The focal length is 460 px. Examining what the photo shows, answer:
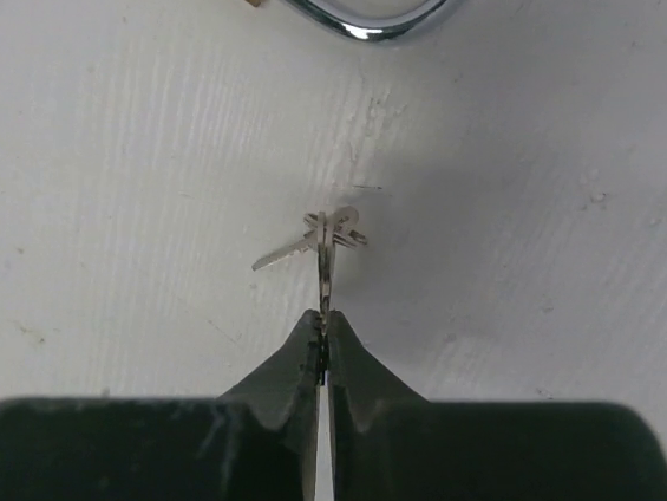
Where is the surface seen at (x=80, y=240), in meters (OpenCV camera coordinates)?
(-0.099, -0.004, 0.178)

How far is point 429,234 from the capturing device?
5.85 inches

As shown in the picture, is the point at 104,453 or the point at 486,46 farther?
the point at 486,46

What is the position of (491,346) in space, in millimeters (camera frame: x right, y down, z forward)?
(53, 32, 154)

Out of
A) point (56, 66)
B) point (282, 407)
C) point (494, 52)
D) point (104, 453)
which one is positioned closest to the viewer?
point (104, 453)

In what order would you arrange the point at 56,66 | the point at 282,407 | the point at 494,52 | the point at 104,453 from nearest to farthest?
the point at 104,453 → the point at 282,407 → the point at 494,52 → the point at 56,66

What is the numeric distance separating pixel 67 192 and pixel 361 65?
120 millimetres

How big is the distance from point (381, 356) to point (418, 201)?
5.7 centimetres

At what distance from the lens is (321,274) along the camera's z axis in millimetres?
151

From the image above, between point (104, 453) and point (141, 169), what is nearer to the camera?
point (104, 453)

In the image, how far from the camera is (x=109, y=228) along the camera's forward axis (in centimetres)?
17.4

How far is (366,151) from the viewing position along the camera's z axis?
0.480ft

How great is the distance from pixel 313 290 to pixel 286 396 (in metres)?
0.084

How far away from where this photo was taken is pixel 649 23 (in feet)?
0.402

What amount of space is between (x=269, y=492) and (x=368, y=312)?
11.0 centimetres

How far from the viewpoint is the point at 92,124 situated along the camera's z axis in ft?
0.538

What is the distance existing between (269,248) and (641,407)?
0.441 ft

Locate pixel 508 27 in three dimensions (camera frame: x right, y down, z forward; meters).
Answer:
(0.049, -0.062, 0.129)

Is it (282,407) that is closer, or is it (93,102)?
(282,407)

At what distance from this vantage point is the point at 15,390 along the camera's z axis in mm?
207

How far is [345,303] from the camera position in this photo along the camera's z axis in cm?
16.1

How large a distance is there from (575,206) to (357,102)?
0.239 ft

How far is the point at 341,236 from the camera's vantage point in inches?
6.00
